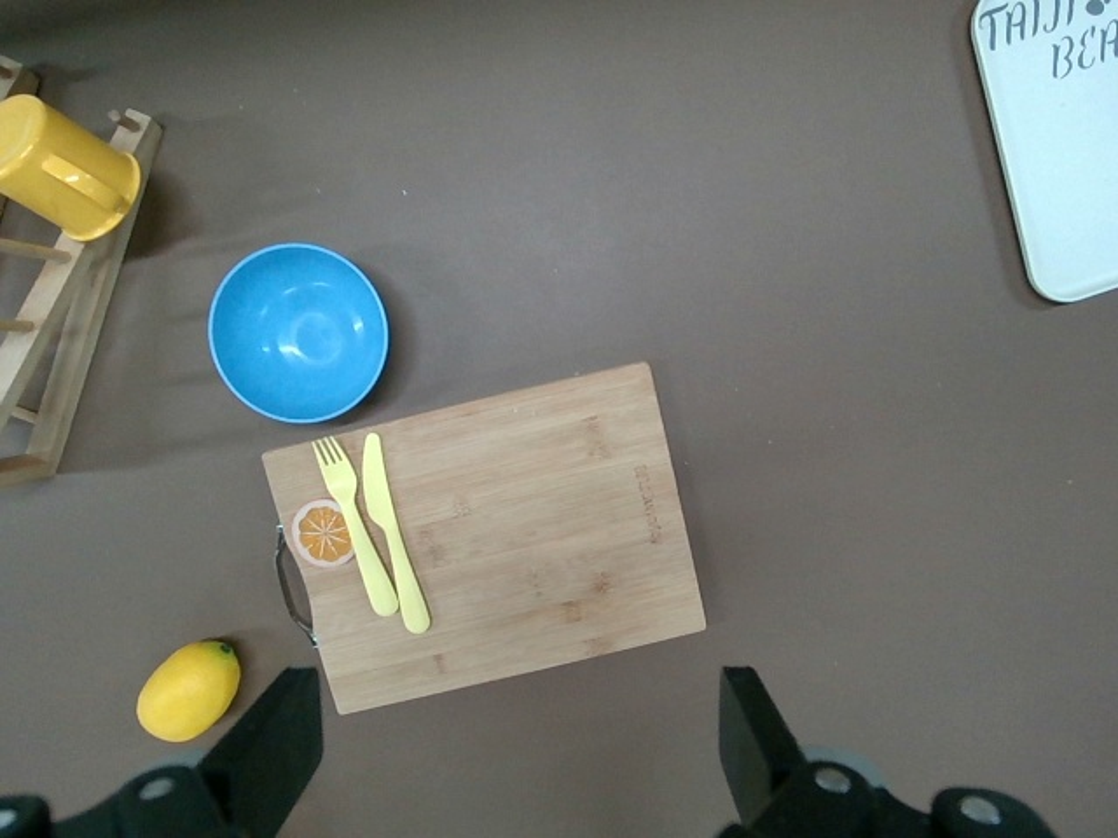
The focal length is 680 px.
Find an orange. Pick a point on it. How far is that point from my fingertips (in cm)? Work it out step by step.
Where the fingertips would meet: pixel (522, 682), depth ≈ 16.4 cm
Orange: pixel (320, 536), depth ≈ 56.1 cm
Forward = object depth − fingertip depth = 56.1 − 16.4 = 39.7 cm
Right of the fingertips ≈ -19.2 cm
Down from the fingertips ≈ 2.9 cm
Distance = √(forward² + right² + down²) = √(39.7² + (-19.2)² + 2.9²) = 44.2 cm
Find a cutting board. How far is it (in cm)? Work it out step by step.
Pixel: (542, 515)
Edges: (305, 581), (676, 496)
Size in the image = √((676 − 305)² + (581 − 496)²) = 381 px
True size ≈ 32.1 cm
Depth = focal length × true size ÷ size in the image = 680 × 32.1 ÷ 381 = 57.3 cm
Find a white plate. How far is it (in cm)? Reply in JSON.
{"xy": [1045, 53], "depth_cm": 55.1}
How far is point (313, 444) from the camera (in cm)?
55.3
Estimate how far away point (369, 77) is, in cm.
54.0
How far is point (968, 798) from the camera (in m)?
0.098
